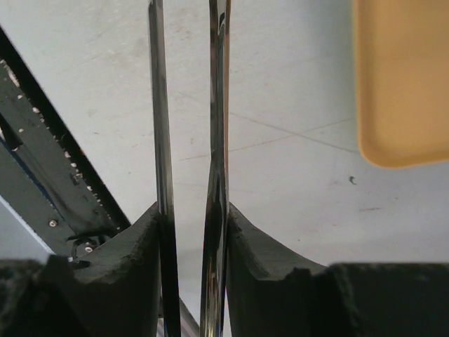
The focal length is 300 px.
The approach depth from the fingertips to the yellow tray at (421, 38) is about 12.4 centimeters.
Compared with the fingertips, the yellow tray sits off to the side by 16.2 centimeters to the right.
